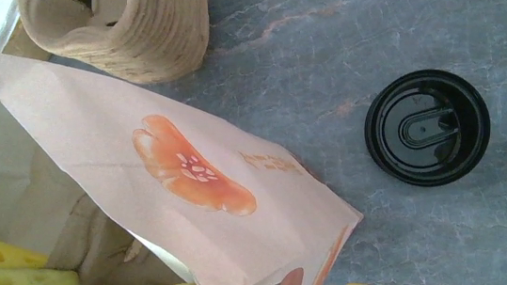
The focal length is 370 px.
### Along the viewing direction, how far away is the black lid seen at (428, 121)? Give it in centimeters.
29.5 cm.

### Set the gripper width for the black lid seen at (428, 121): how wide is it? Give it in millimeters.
Just about 90 mm.

